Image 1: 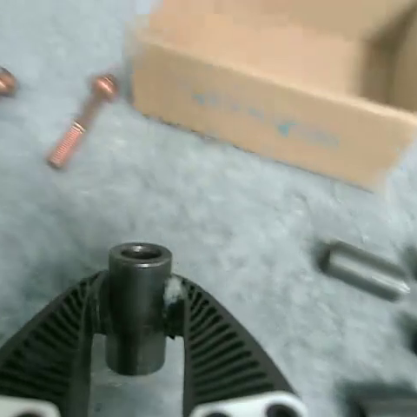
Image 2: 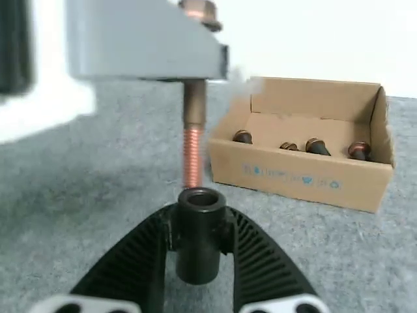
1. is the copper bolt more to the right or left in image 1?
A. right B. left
B
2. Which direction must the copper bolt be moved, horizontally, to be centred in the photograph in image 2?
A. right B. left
B
